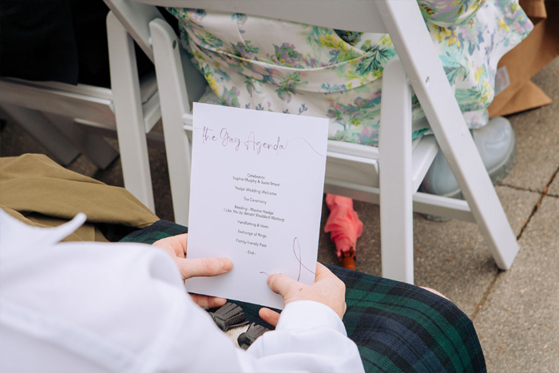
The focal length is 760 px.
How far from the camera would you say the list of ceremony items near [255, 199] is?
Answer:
It's about 33 in away.
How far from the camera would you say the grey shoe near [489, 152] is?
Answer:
It's about 57 in away.
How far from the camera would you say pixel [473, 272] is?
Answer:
It's about 52 in away.
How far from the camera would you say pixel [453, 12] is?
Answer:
It's about 37 in away.
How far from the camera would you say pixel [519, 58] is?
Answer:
It's about 58 in away.
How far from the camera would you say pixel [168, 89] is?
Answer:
It's about 46 in away.
